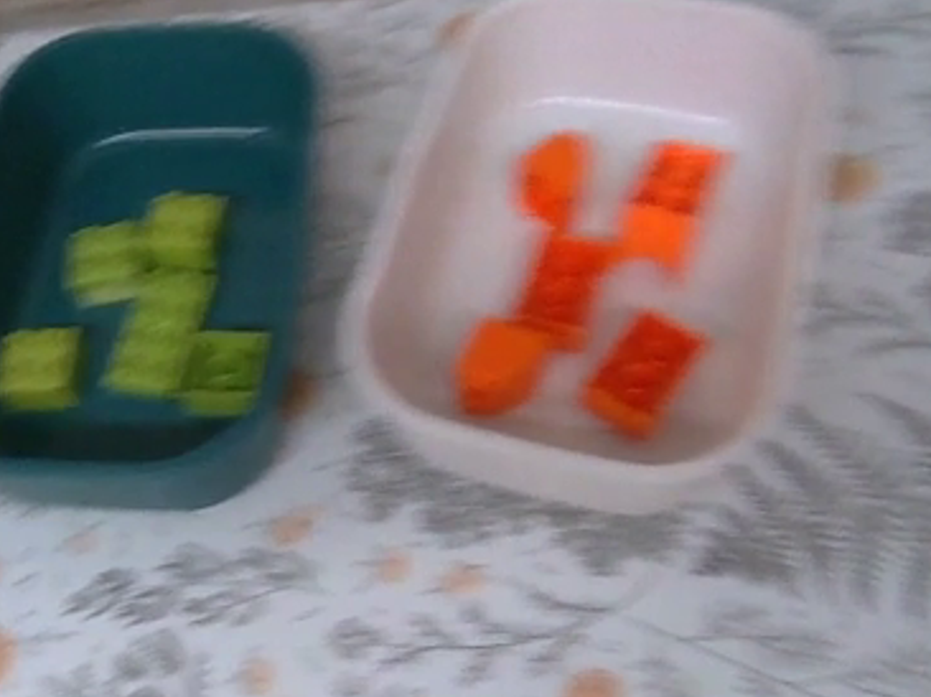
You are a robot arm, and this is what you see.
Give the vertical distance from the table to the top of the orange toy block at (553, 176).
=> It reaches 0.037 m.
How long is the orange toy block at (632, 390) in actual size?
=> 0.051 m or so.
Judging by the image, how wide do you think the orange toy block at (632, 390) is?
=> About 0.030 m, judging by the image.
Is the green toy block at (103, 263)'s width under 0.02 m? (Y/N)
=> N
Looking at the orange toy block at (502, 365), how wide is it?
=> Somewhere near 0.035 m.
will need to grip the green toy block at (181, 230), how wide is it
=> Roughly 0.035 m.
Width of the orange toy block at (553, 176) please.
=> I'd put it at 0.030 m.
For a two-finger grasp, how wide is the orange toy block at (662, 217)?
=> Approximately 0.030 m.
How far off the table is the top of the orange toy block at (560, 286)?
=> Its top is 0.028 m up.
